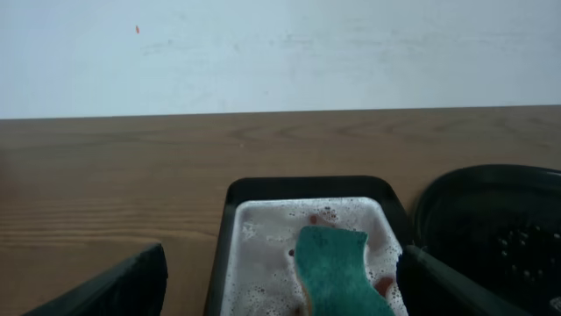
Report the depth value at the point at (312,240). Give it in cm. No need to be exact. Depth: 27 centimetres.
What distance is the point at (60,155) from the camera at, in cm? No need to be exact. I'd estimate 46 centimetres.
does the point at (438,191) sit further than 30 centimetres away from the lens yes
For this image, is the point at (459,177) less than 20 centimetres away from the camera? no
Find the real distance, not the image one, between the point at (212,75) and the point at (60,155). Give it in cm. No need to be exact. Just about 29 centimetres.
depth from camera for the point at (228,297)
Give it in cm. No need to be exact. I'd estimate 24 centimetres.
